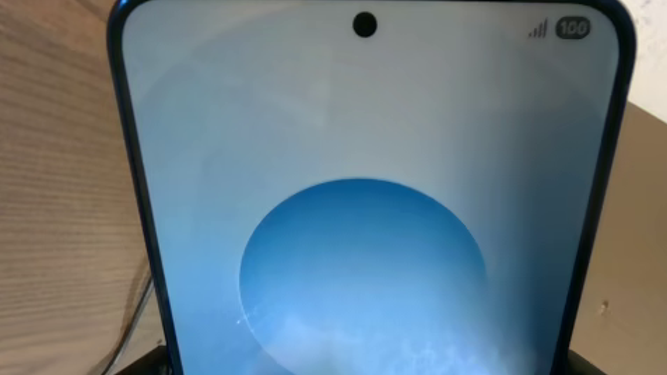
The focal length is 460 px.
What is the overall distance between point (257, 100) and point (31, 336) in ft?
0.83

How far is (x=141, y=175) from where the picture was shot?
8.3 cm

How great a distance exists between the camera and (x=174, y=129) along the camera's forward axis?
0.08m

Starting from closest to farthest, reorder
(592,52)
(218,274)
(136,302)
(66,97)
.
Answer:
(592,52)
(218,274)
(66,97)
(136,302)

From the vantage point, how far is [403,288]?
84 millimetres

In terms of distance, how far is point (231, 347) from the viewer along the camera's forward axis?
9.2cm

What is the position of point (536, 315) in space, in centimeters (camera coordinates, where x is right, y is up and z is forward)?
(3.8, -2.4, 8.1)

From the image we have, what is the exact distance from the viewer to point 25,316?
0.24 m

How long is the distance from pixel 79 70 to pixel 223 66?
13.4cm

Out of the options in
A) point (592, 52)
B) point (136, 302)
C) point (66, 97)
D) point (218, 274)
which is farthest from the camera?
point (136, 302)

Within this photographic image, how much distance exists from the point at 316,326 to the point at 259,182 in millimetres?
31

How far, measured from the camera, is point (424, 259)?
82 mm

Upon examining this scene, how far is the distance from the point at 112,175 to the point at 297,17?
18.8 centimetres

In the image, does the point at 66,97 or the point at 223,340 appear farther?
the point at 66,97

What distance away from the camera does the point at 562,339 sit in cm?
8.1

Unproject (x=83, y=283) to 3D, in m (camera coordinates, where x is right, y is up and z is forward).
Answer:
(-0.139, -0.054, 0.261)

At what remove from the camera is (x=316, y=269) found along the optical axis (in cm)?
8.5

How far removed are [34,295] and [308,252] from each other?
217 millimetres

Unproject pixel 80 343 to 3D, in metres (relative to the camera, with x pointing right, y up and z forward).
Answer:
(-0.161, -0.100, 0.296)

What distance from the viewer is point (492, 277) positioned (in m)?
0.08

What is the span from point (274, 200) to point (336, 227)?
0.01m

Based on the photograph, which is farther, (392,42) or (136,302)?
(136,302)

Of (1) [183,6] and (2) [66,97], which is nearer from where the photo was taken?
(1) [183,6]
